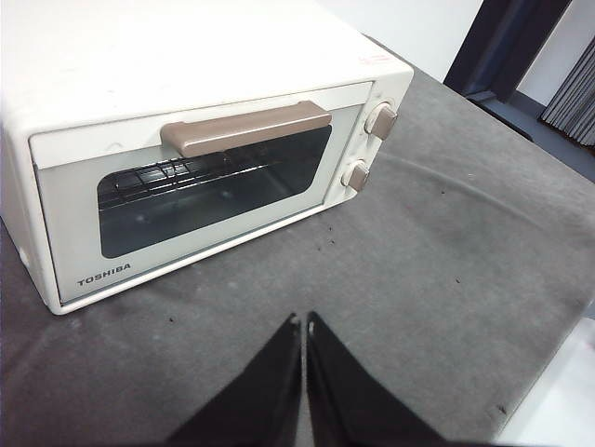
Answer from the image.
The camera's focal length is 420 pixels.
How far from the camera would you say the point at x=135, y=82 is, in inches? It's about 10.8 in away.
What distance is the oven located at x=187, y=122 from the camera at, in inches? Roughly 11.2 in.
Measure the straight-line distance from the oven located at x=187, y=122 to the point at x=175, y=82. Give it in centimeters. Roughly 2.9 cm.
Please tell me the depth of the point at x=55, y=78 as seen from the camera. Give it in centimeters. Somewhere near 25.3 cm.
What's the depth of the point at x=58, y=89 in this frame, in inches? That's 9.7 in.
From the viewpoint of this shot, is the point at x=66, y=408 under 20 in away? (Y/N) Y
